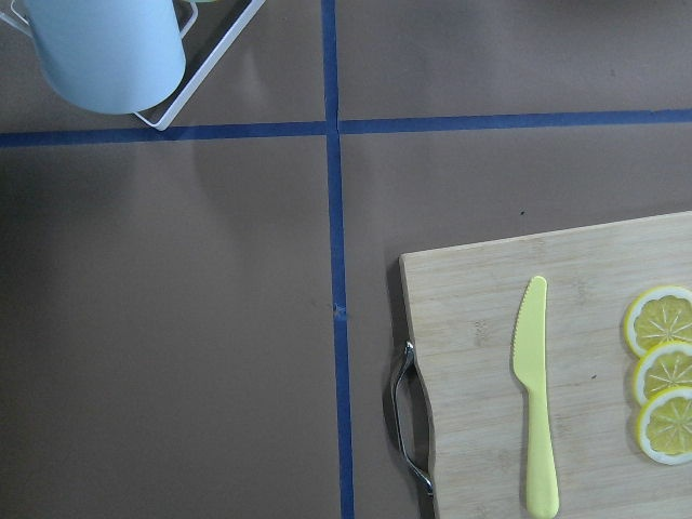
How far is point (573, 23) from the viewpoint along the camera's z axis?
362mm

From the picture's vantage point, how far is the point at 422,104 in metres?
0.362

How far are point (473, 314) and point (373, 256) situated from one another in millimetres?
81

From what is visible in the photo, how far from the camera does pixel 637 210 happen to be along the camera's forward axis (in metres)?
0.366

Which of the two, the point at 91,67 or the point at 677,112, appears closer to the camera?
the point at 91,67

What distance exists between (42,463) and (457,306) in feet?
1.053

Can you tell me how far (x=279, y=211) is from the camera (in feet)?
1.190

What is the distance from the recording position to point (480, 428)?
357 millimetres

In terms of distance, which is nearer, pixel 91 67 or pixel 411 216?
pixel 91 67

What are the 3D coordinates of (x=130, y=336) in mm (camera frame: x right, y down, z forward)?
(-156, 54, 363)

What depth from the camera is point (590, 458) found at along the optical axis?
359mm

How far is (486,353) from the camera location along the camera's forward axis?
0.355 metres

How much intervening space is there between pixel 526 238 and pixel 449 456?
164 mm

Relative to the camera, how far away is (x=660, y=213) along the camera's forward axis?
0.366 meters

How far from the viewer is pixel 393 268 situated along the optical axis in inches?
14.37

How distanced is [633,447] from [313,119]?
1.078 ft

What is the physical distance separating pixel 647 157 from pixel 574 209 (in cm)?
6.5

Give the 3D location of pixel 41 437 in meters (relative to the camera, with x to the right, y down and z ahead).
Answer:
(-0.221, 0.127, 0.364)

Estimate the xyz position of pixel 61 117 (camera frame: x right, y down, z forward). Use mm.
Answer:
(-203, -104, 358)

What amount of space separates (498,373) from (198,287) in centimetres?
22.3
